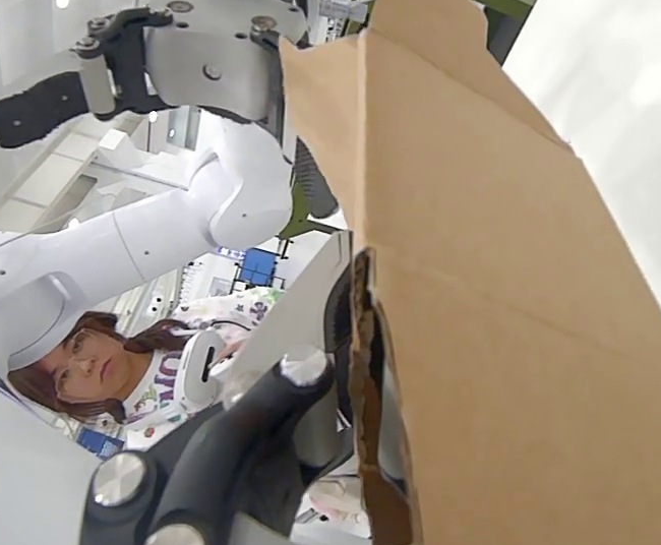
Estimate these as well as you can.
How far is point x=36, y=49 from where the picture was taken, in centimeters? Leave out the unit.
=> 520.1
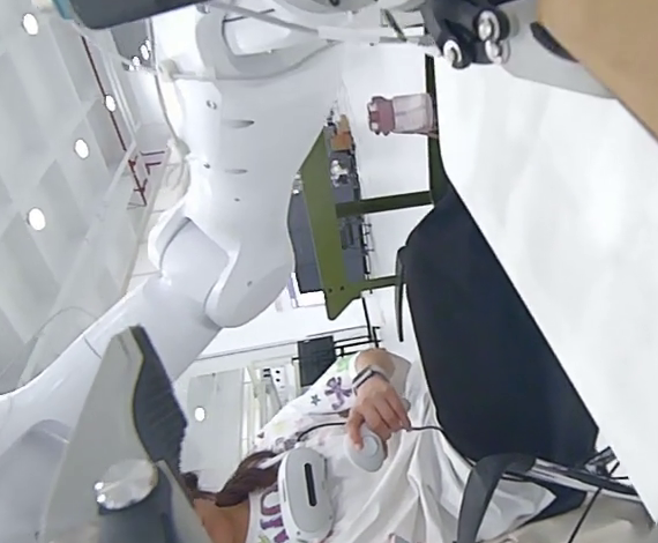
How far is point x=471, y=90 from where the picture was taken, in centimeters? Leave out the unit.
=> 48.9
